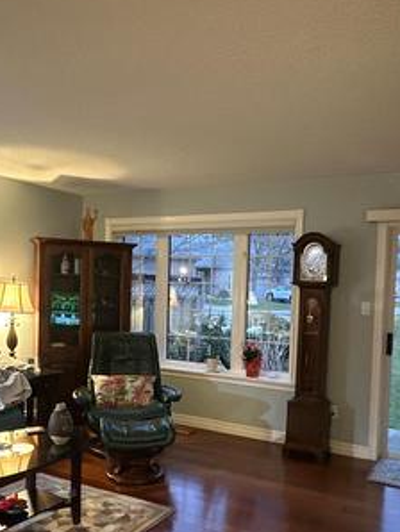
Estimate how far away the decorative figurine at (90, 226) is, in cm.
513.3
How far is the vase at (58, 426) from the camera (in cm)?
279.7
